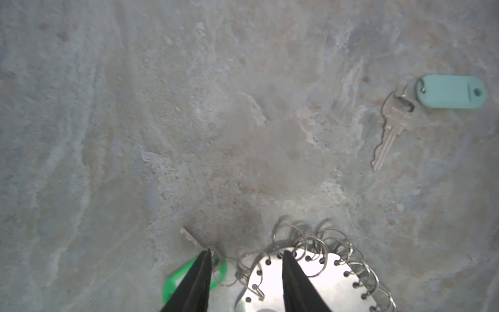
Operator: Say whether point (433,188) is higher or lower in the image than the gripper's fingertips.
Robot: Point (433,188) is higher in the image.
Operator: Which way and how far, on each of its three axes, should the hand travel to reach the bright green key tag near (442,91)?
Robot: Estimate: 13.6 cm right, 7.2 cm up and 6.5 cm forward.
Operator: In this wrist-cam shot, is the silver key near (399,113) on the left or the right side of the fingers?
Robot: For the silver key near (399,113), it's right.
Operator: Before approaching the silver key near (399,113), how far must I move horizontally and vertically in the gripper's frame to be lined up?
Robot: To center the silver key near (399,113) on the tool axis, the gripper moves 10.7 cm right and 5.9 cm up.
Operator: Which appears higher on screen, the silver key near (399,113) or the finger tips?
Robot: The silver key near (399,113) is higher in the picture.
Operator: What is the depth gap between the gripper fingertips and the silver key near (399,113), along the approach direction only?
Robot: 6.0 cm from the fingertips.
